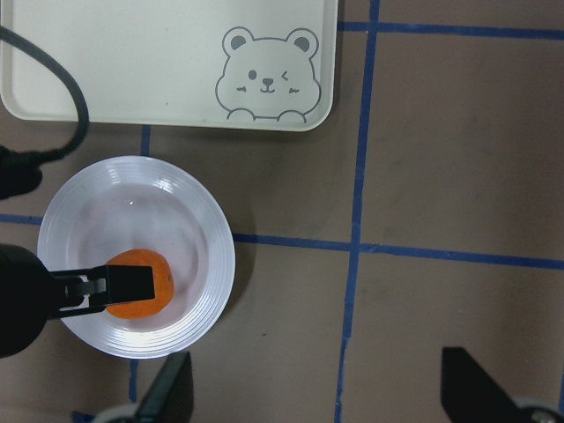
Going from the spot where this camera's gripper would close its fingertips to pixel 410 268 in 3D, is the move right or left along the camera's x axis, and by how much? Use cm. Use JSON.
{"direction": "right", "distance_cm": 12.7}

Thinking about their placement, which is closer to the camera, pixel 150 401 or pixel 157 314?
pixel 150 401

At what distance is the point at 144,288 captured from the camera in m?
0.325

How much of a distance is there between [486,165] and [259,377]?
346mm

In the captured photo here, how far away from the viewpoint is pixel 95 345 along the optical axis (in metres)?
0.458

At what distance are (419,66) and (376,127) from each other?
7.7 centimetres

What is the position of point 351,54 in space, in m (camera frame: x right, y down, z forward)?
(0.072, -0.169, 0.440)

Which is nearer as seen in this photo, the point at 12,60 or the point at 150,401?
the point at 150,401

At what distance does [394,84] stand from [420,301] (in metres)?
0.239

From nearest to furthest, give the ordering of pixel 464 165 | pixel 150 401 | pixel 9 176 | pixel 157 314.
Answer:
pixel 150 401, pixel 9 176, pixel 464 165, pixel 157 314

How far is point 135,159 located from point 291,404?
1.075 feet

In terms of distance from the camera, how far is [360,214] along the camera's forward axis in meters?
0.452

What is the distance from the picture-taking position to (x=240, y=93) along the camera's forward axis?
0.452 metres

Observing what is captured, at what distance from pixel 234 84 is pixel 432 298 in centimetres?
32.1

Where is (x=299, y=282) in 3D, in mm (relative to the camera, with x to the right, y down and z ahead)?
(17, 80, 464)

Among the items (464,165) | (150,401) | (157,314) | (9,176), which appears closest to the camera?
(150,401)

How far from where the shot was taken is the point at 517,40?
424 millimetres

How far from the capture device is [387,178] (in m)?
0.446

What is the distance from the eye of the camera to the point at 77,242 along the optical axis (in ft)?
1.523

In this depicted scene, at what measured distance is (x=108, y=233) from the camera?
471 millimetres

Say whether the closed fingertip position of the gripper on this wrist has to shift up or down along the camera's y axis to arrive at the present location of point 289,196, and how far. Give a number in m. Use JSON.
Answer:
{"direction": "up", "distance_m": 0.074}

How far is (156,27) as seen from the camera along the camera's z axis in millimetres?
456

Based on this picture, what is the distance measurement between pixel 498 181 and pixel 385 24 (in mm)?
206

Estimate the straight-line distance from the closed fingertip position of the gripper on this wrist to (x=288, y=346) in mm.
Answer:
325

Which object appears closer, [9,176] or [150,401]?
[150,401]

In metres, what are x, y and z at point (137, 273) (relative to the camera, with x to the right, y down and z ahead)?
(-0.115, 0.049, 0.321)

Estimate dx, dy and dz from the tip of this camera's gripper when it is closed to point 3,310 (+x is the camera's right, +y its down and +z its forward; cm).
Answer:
(-17.1, -0.1, 7.2)
